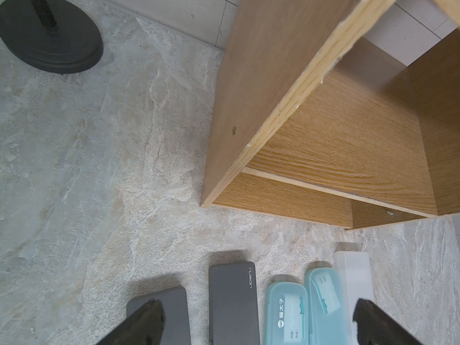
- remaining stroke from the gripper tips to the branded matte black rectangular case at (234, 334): 0.106 meters
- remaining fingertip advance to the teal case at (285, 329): 0.132 meters
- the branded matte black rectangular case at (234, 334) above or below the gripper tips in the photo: below
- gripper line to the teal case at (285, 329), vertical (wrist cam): down by 0.237 meters
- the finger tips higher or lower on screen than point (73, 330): higher
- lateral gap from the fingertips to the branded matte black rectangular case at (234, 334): left by 0.035 meters
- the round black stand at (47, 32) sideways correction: left by 0.289 meters
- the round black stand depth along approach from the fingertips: 0.279 meters
